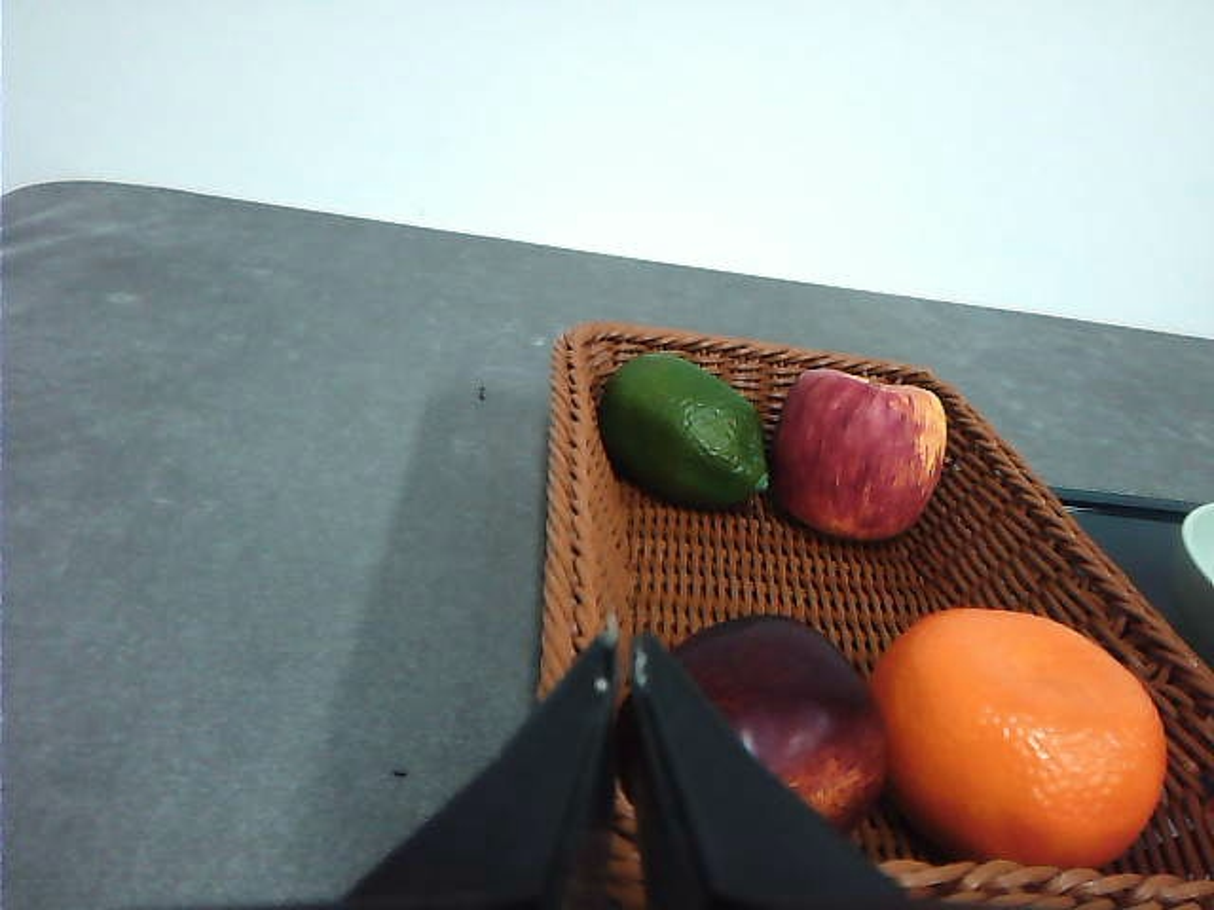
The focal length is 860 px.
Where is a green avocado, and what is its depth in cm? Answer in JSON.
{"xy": [683, 431], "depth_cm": 35.7}
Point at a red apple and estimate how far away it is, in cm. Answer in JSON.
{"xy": [858, 452], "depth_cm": 34.3}
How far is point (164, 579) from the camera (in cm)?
30.5
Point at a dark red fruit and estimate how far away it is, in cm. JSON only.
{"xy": [790, 706], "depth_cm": 20.8}
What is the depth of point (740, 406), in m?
0.369
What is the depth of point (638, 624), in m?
0.311
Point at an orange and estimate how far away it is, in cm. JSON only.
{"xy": [1017, 738], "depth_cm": 21.5}
